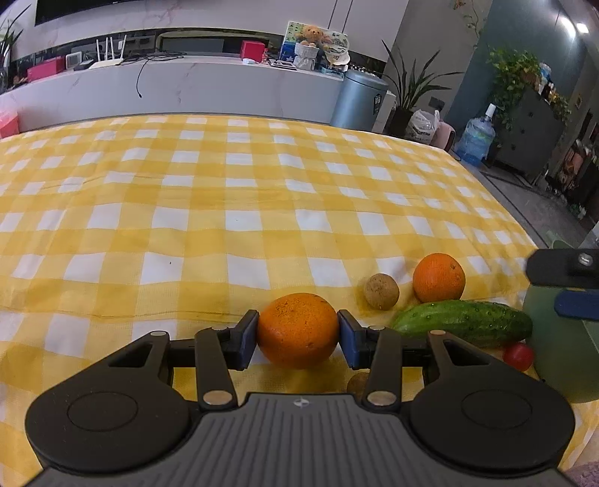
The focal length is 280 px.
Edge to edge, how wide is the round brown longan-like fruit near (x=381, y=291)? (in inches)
1.0
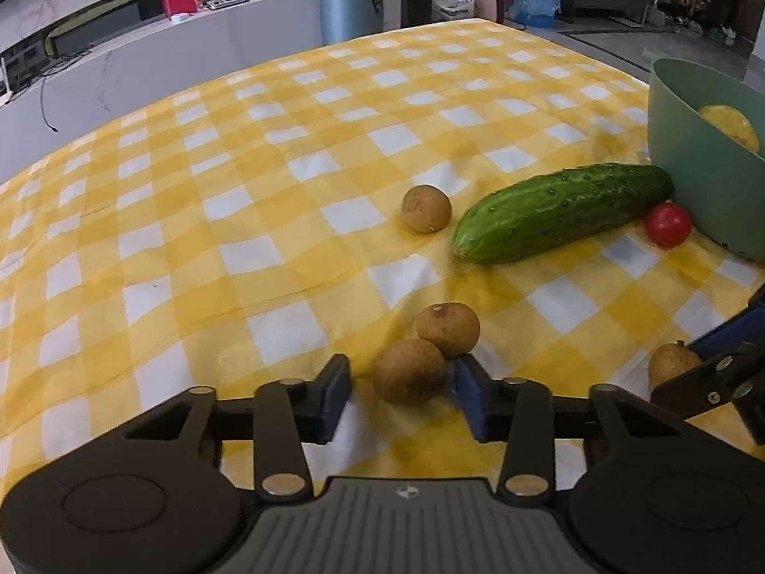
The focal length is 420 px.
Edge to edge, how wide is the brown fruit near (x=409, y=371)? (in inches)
1.0
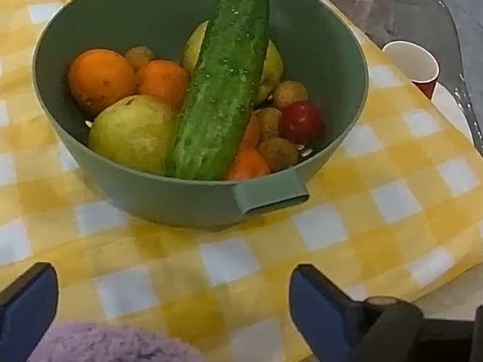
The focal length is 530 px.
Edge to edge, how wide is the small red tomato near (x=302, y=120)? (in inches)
1.1
